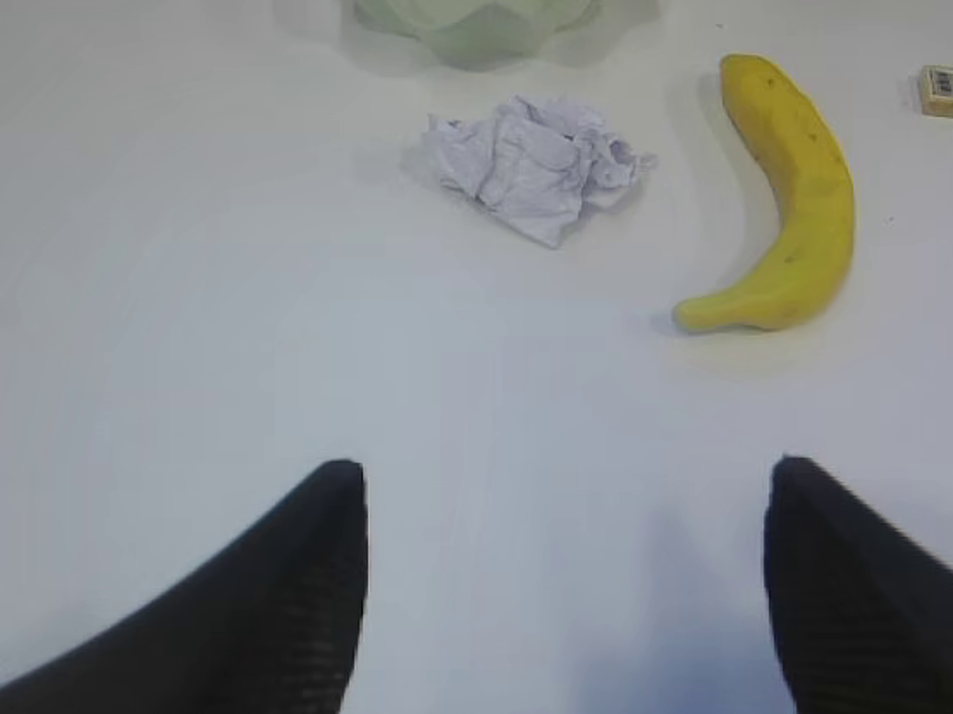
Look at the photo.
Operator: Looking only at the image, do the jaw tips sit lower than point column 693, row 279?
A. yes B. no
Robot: A. yes
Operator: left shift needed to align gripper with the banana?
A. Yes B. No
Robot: B. No
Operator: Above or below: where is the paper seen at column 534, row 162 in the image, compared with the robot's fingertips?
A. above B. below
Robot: A. above
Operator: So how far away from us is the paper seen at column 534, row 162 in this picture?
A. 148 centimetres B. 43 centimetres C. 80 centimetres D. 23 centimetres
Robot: B. 43 centimetres
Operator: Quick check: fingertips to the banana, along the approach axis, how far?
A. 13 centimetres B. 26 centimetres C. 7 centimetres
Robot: B. 26 centimetres
